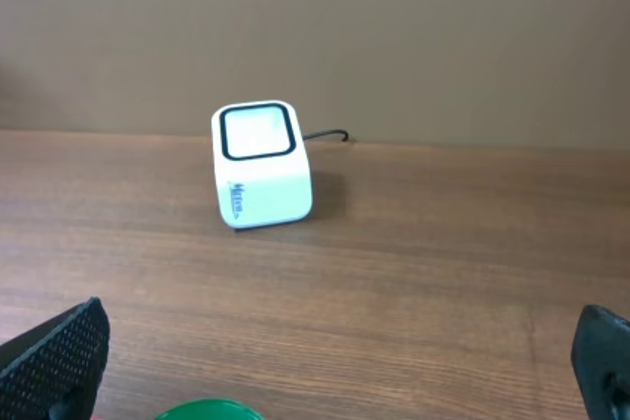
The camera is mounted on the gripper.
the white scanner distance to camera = 18.4 in
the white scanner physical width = 3.5 in
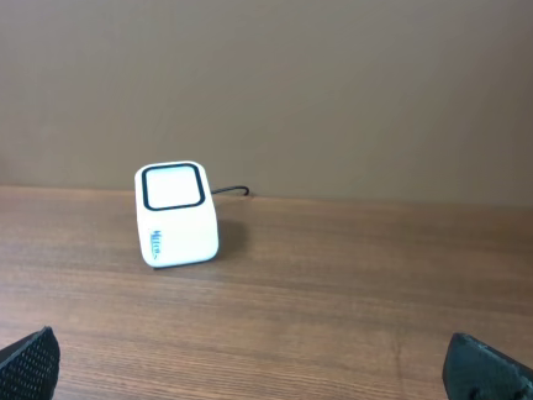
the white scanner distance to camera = 18.2 in
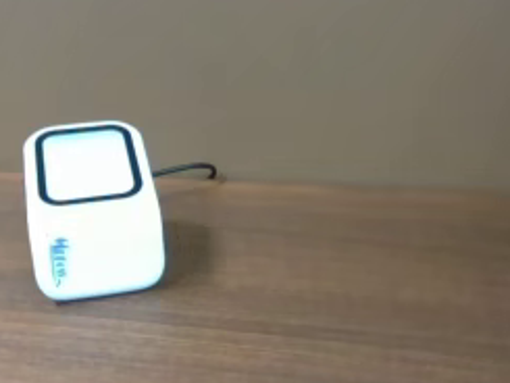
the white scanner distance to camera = 18.2 in
